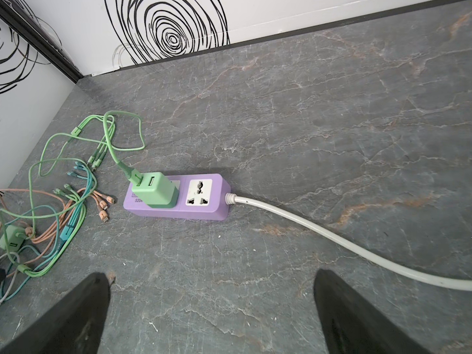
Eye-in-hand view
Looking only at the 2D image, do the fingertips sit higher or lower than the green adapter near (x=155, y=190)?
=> The fingertips are lower in the 2D image.
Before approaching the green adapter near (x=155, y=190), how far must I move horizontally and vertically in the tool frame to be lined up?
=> The sideways and vertical offset from the gripper's axis to the green adapter near (x=155, y=190) is 6.2 centimetres left and 6.4 centimetres down.
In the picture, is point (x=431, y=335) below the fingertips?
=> Yes.
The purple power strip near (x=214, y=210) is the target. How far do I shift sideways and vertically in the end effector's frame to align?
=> It's 0.7 centimetres right and 8.8 centimetres down in the gripper's frame.
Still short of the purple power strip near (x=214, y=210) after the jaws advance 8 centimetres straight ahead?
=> yes
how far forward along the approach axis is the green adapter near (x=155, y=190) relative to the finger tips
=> 15.3 centimetres from the fingertips.
